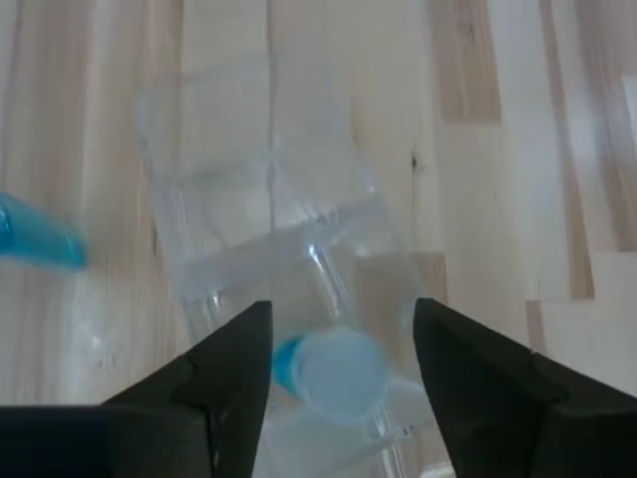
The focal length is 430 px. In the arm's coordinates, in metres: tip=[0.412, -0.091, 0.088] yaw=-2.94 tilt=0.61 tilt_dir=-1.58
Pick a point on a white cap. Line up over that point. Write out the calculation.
White cap: pixel (335, 379)
Where the gripper would land: (301, 332)
Gap right in the picture ~ -0.002 m
Gap up in the picture ~ -0.016 m
Picture right, in the arm's axes = (cos(yaw), sin(yaw)) = (cos(-2.94), sin(-2.94)) = (-0.980, -0.200)
Picture up, in the arm's axes = (-sin(yaw), cos(yaw)) = (0.200, -0.980)
Move = gap right * picture right + gap up * picture up = -0.002 * (-0.980, -0.200) + (-0.016) * (0.200, -0.980) = (-0.001, 0.016) m
Target = tip + move = (0.412, -0.091) + (-0.001, 0.016) = (0.411, -0.075) m
Distance to move = sqrt((-0.001)**2 + 0.016**2) = 0.016 m
Lined up to begin with (within 0.02 m)? 0.016 < 0.02, so yes
